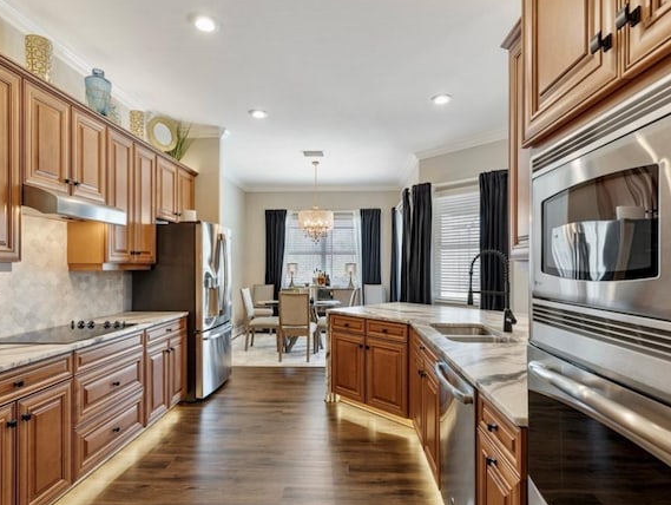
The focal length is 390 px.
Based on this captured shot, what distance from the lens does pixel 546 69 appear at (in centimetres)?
108

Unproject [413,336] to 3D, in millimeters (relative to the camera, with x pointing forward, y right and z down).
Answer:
(2972, 591, 644)

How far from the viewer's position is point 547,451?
962 mm

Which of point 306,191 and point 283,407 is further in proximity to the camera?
point 306,191

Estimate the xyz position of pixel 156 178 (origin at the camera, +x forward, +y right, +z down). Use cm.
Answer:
(368, -168, -69)

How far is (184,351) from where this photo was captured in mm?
3683

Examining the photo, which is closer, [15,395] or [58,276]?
[15,395]

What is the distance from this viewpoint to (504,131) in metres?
4.30

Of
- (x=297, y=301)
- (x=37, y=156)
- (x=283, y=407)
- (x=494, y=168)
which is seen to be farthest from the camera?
(x=297, y=301)

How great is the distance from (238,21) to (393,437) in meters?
3.11

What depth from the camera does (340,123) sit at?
428 cm

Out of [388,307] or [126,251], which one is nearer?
[126,251]

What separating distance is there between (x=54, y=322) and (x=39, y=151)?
1221 millimetres

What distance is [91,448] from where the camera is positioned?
234cm

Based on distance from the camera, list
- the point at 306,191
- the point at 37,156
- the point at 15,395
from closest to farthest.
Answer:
the point at 15,395, the point at 37,156, the point at 306,191

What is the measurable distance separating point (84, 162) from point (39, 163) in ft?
1.41

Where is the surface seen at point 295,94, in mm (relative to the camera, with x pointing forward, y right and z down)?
(3558, -362, -1411)

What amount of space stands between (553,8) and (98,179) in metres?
2.95

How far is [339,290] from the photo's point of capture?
303 inches

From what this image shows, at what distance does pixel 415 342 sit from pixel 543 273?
2000 millimetres

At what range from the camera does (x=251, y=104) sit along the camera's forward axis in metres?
3.77

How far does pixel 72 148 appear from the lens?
8.50ft

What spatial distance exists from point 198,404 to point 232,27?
125 inches
